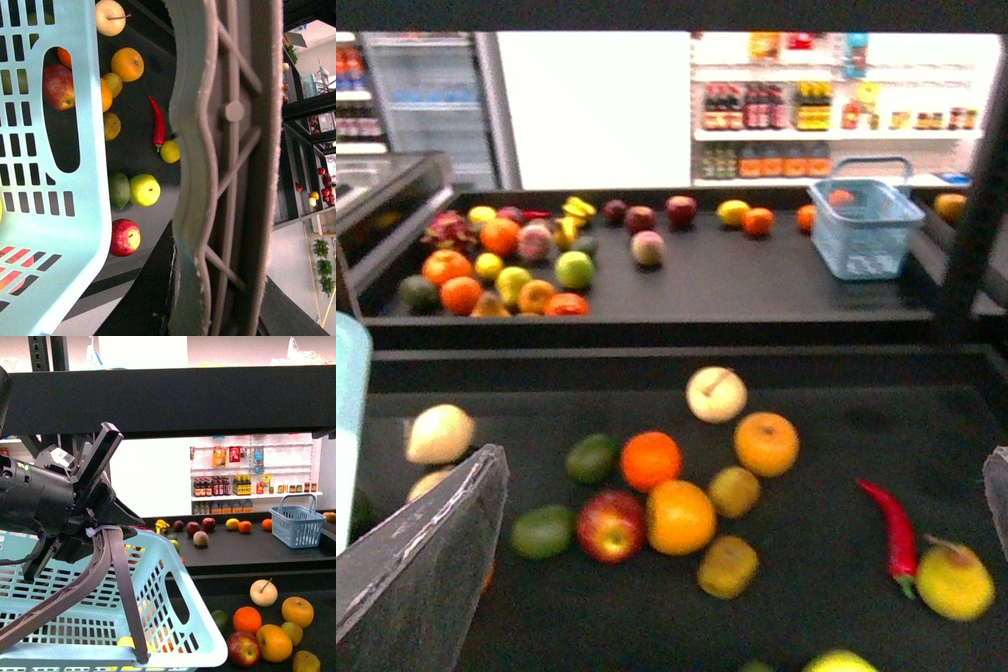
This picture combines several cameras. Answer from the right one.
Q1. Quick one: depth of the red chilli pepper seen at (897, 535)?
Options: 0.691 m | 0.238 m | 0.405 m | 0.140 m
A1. 0.691 m

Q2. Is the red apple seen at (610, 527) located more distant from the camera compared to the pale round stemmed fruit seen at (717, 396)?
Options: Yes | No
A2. No

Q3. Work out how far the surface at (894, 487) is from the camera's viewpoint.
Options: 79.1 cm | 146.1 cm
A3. 79.1 cm

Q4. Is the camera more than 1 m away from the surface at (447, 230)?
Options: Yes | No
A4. Yes

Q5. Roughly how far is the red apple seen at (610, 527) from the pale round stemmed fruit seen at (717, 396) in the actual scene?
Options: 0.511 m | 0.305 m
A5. 0.305 m

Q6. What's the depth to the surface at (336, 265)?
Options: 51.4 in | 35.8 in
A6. 35.8 in

